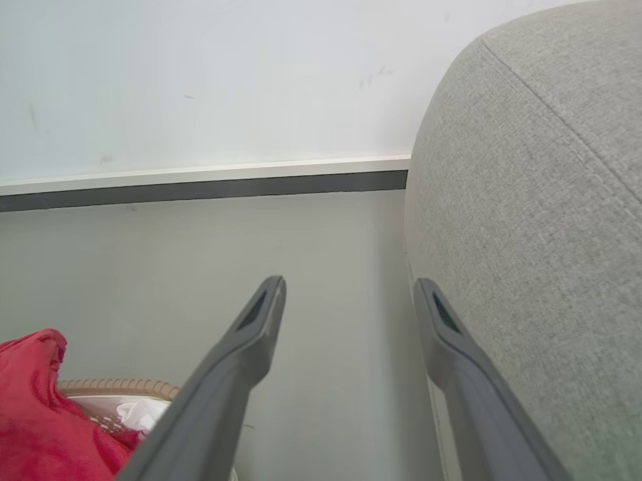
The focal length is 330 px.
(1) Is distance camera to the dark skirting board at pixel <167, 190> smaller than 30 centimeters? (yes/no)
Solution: no
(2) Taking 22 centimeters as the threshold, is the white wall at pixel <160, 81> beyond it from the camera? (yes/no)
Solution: yes
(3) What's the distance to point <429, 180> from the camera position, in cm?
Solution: around 23.2 centimeters
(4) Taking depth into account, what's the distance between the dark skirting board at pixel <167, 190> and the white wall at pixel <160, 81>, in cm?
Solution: around 19.4 centimeters
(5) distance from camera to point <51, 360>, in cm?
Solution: around 28.0 centimeters
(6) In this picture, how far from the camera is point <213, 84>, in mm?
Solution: around 528 millimeters
